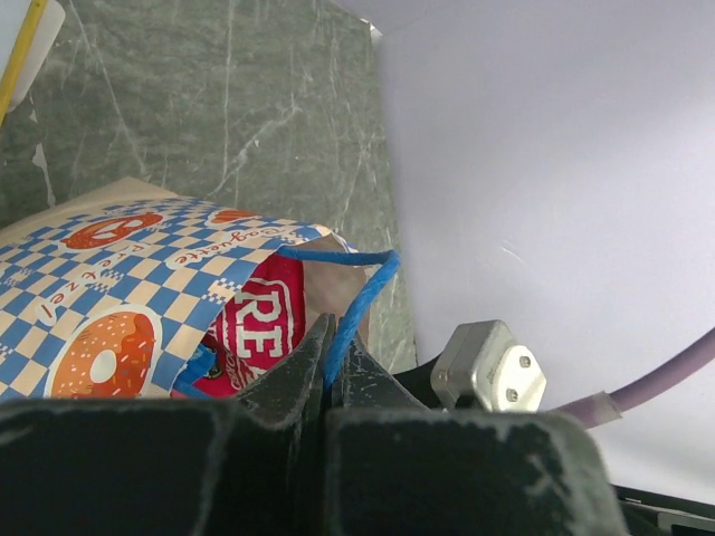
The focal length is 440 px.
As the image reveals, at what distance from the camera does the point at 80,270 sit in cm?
21.6

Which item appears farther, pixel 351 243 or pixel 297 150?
pixel 351 243

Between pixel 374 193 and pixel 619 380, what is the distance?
0.536m

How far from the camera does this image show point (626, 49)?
652 mm

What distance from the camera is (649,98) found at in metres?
0.645

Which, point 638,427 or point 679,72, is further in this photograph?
point 638,427

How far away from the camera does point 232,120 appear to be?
561 millimetres

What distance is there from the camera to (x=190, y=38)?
0.516 m

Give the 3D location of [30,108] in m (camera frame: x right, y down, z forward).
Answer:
(-0.287, -0.143, 0.381)

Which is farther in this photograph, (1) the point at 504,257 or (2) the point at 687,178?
(1) the point at 504,257

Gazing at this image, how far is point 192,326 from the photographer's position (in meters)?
0.173

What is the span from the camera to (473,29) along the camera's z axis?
0.777 m

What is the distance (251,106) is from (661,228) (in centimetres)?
63.2

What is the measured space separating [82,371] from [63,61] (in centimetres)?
37.3

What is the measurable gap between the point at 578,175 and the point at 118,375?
0.742m

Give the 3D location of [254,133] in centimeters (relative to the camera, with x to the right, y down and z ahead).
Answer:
(-13.8, -18.5, 58.7)

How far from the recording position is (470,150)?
0.814 metres
